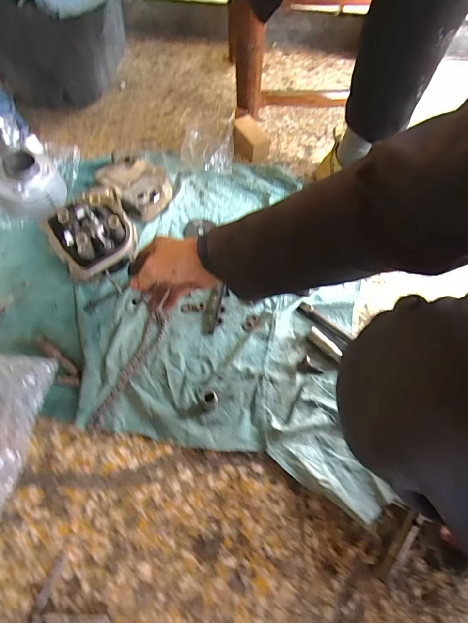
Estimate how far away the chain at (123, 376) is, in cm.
54.9
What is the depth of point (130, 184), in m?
0.649
